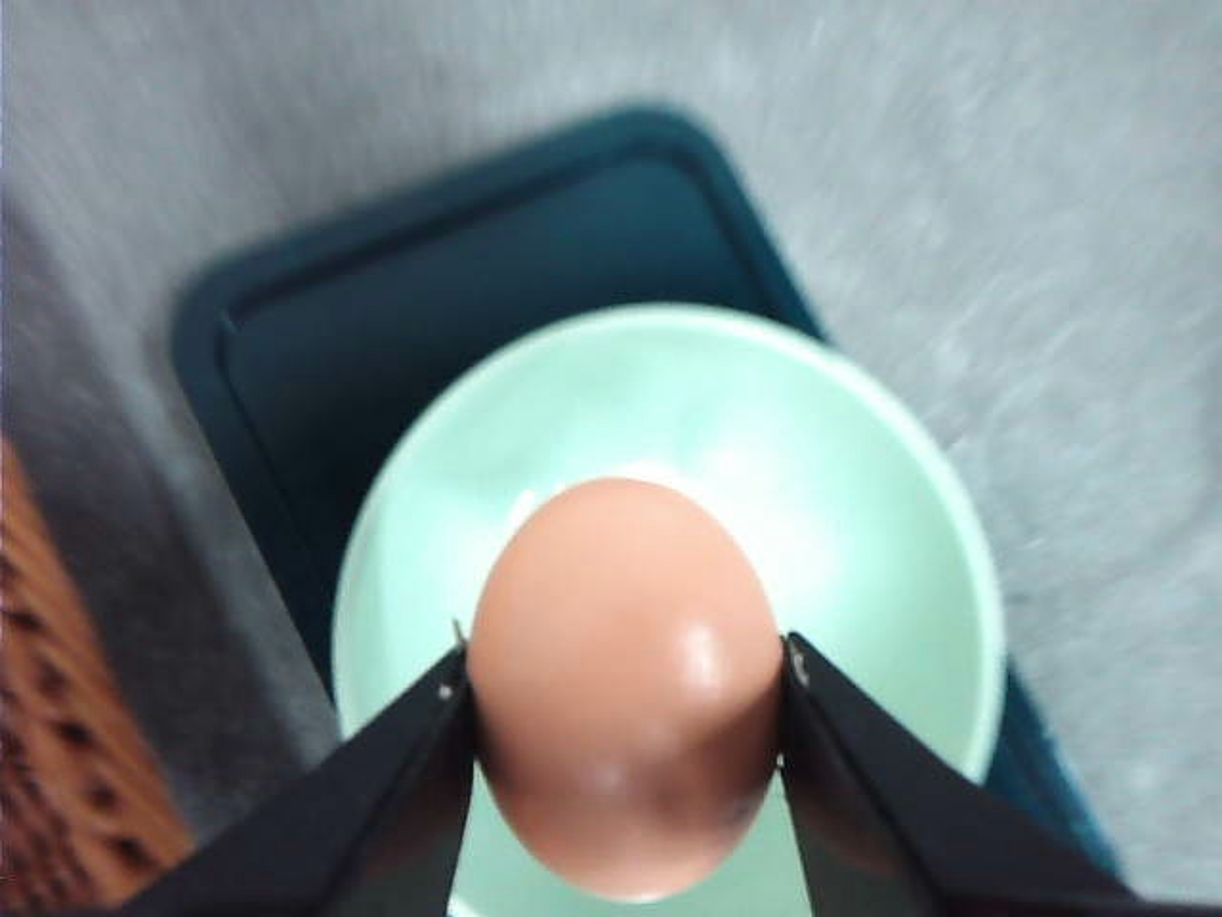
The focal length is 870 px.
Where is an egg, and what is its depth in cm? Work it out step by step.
Location: (625, 644)
Endpoints: (474, 689), (779, 689)
Size in pixels = 779 - 474 = 305 px
Actual size ≈ 3.8 cm
Depth = focal length × actual size / size in pixels = 870 × 3.8 / 305 = 10.8 cm
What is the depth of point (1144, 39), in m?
0.30
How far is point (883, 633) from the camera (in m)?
0.21
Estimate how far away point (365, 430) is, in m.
0.23
